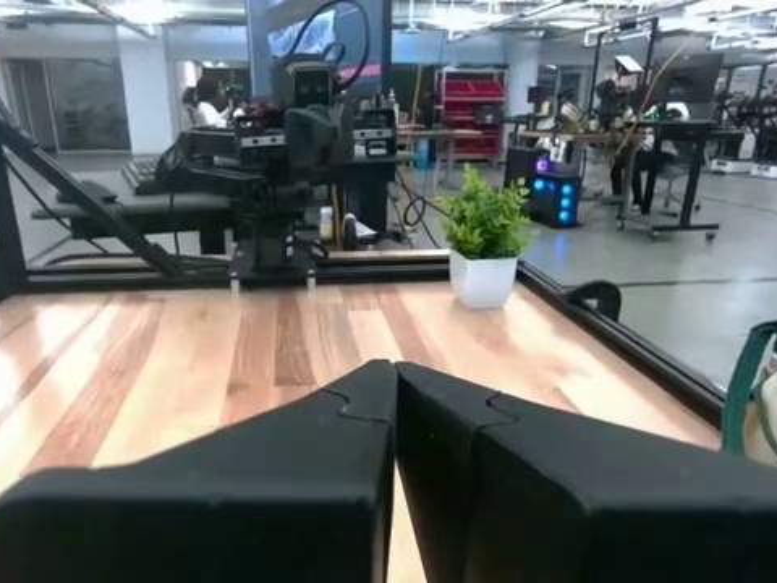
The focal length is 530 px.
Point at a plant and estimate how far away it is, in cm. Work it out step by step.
Position in the image: (484, 224)
Opposite edges: (484, 182), (489, 258)
Span in pixels = sqrt((489 - 484)**2 + (258 - 182)**2) = 76 px
Real span ~ 9.2 cm
Distance from the camera = focal length * real span / span in pixels = 530 * 9.2 / 76 = 64.2 cm
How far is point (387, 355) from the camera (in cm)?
54.9
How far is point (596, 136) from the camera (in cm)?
411.6
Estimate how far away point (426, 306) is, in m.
0.683
